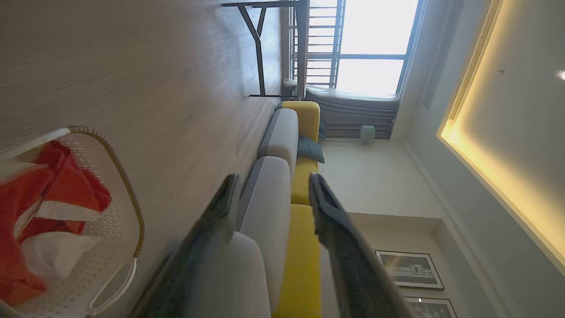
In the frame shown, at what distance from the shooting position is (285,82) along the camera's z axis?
3712 mm

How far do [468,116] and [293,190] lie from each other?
7.765 feet

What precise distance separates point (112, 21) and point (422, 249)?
3323 millimetres

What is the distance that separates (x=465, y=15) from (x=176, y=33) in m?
3.55

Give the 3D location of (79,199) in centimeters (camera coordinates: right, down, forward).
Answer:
(-36.4, 8.8, 37.9)

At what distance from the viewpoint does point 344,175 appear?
322.1 centimetres

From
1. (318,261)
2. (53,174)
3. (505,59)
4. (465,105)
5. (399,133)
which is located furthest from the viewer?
(399,133)

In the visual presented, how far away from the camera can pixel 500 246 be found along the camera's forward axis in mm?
1914

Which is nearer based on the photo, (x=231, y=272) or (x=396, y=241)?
(x=231, y=272)

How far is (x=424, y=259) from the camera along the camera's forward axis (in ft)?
7.98

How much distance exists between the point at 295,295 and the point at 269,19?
8.735ft

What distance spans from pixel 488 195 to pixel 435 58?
2.19 meters

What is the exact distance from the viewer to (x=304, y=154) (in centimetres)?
290.9

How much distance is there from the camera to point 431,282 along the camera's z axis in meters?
2.22

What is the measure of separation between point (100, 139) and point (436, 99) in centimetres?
392.9

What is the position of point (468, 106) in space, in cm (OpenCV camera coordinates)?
(234.1, -55.9, 260.3)

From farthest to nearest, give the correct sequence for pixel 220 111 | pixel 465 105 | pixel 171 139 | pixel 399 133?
1. pixel 399 133
2. pixel 465 105
3. pixel 220 111
4. pixel 171 139

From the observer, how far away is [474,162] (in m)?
2.45

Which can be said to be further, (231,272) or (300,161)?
(300,161)

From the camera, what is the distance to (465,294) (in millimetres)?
2055

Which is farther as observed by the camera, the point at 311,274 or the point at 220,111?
the point at 311,274

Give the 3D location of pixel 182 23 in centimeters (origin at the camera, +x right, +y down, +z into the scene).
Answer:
(-38.1, -50.1, 83.0)

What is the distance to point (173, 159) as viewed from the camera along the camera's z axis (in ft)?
2.66
